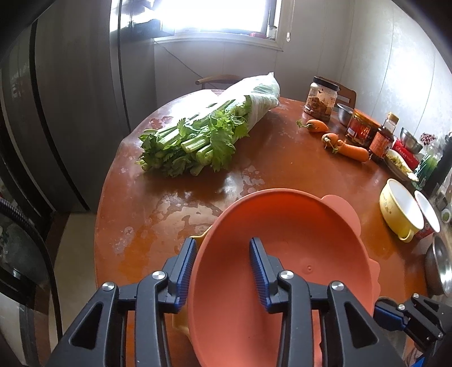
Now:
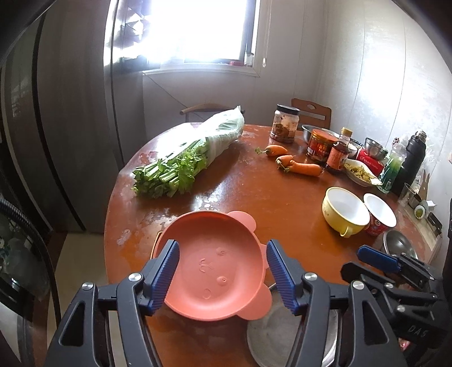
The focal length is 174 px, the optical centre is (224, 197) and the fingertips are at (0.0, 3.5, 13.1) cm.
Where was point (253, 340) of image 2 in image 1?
out of view
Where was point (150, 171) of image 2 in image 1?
[166, 136]
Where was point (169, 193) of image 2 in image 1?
[195, 170]
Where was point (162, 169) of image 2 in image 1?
[184, 134]
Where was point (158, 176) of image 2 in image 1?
[178, 143]
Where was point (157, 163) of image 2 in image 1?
[177, 125]
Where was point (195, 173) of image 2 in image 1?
[233, 142]
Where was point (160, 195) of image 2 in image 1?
[180, 172]
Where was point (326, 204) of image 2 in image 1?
[388, 199]
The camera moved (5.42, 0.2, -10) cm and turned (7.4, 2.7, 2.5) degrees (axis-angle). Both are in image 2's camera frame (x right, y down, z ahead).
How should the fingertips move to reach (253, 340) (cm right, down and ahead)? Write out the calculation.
Same point in image 1: out of view, so can't triangulate
Depth ≈ 14.4 cm
Right of the camera ≈ 3.3 cm
Down from the camera ≈ 16.1 cm
From the fingertips = (right, down, depth) - fingertips = (3.3, 16.1, 14.4) - (0.0, 3.5, 13.1) = (3.3, 12.6, 1.3) cm
Between the fingers? no
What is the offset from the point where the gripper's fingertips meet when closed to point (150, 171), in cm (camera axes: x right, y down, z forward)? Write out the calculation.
Same point in image 1: (166, 136)
Lens distortion: small
With the camera's turn undone = (166, 136) rotated by (-7.4, -2.7, -2.5) degrees = (157, 162)
Shift in y = 162 - 171 = -9 px, too small to triangulate
Depth ≈ 30.2 cm
Right of the camera ≈ -13.8 cm
Down from the camera ≈ -4.8 cm
From the fingertips = (right, down, depth) - fingertips = (-13.8, -4.8, 30.2) - (0.0, 3.5, 13.1) = (-13.8, -8.3, 17.1) cm
Between the fingers? no
